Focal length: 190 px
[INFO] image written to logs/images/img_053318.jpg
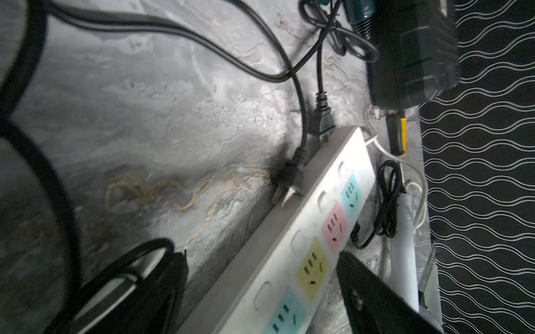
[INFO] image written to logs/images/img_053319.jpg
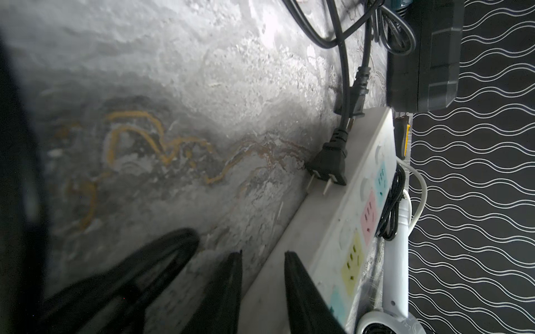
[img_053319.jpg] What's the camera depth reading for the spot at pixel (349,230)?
The scene depth at the spot at pixel (349,230) is 125 millimeters.
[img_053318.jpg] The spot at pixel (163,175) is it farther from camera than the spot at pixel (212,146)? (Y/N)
N
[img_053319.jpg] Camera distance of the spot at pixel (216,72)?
Seen from the camera, the spot at pixel (216,72) lies at a depth of 82 millimeters.
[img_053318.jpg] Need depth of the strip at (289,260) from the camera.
The estimated depth of the strip at (289,260) from the camera is 136 millimeters.
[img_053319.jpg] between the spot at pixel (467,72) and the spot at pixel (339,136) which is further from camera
Of the spot at pixel (467,72) and the spot at pixel (339,136), the camera is farther from the spot at pixel (467,72).
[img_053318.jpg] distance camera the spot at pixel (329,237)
In camera coordinates, the spot at pixel (329,237) has a depth of 169 millimeters.
